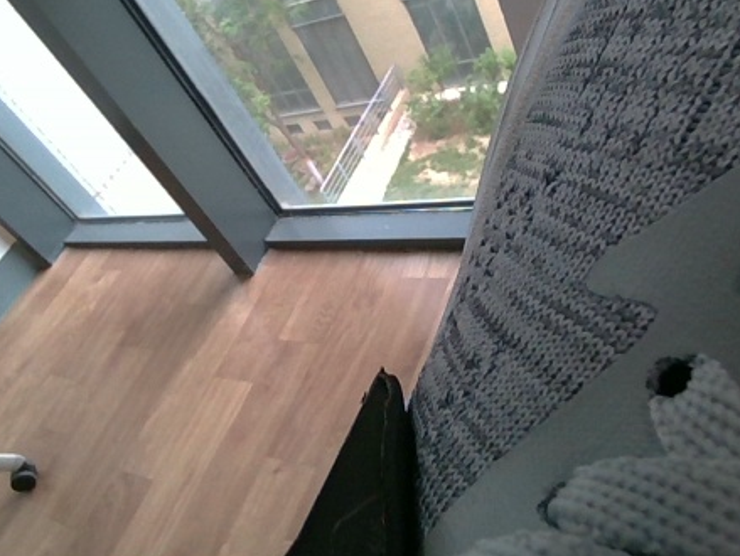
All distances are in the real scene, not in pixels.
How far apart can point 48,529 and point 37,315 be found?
0.768 m

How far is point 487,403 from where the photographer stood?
0.242 feet

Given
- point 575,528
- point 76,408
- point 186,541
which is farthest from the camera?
point 76,408

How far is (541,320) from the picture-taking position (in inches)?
2.88

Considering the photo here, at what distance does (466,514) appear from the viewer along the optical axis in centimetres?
7.1

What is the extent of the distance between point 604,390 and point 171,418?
50.30 inches

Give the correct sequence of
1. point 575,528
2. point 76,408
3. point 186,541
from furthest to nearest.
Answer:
point 76,408, point 186,541, point 575,528

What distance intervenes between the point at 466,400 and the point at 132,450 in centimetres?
128.1

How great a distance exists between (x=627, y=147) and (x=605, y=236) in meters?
0.011

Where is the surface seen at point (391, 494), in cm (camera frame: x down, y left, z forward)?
(2.2, -0.2, 7.1)

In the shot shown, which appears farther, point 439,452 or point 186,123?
point 186,123

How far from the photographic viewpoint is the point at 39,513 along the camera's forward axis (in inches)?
48.26

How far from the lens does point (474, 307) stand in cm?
8.3

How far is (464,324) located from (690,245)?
1.09 inches

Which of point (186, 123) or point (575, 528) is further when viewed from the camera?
point (186, 123)

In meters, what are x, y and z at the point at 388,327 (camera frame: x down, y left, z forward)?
(0.085, -0.032, 1.175)

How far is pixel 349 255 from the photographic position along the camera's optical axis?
54.08 inches

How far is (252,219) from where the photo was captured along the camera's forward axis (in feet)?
4.776

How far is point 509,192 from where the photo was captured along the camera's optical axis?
0.088 meters

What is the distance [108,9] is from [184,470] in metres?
0.802

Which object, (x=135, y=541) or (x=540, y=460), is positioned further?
(x=135, y=541)

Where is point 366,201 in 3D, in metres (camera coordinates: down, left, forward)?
(-0.164, 0.007, 1.432)

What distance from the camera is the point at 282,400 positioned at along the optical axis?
1.162 meters
